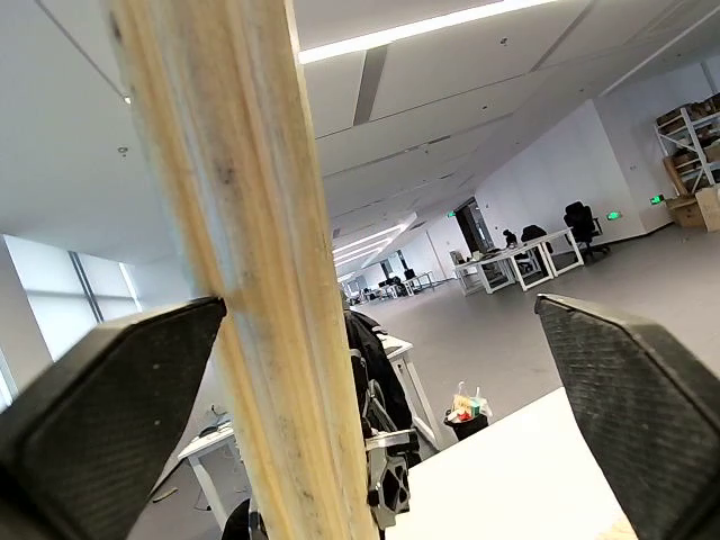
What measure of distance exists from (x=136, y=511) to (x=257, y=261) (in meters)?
0.06

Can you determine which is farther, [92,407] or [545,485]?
[545,485]

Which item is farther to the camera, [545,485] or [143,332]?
[545,485]

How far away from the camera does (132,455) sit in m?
0.06

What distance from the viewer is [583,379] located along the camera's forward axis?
3.03 inches

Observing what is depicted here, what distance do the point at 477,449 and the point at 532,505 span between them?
0.693ft

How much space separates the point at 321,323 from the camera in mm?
107

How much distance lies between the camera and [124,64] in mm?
90

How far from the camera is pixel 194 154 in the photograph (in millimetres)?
91

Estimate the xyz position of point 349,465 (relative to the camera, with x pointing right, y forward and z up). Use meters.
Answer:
(-0.009, 0.126, -0.066)

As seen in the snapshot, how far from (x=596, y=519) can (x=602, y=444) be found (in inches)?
22.31

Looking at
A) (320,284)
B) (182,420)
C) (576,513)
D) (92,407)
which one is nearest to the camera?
(92,407)

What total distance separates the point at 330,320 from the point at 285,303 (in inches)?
0.60

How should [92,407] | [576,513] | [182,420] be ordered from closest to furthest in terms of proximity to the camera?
[92,407]
[182,420]
[576,513]

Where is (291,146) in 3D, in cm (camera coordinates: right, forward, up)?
(-2.3, 9.4, 3.9)

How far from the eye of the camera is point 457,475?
27.70 inches

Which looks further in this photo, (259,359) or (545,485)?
(545,485)

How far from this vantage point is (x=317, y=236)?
0.10 meters

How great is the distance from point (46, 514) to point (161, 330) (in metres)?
0.03

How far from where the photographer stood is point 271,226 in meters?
0.10

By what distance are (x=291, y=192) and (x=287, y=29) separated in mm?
41

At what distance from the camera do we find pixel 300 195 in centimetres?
9.7

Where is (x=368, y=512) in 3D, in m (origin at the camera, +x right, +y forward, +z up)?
(-0.003, 0.152, -0.100)
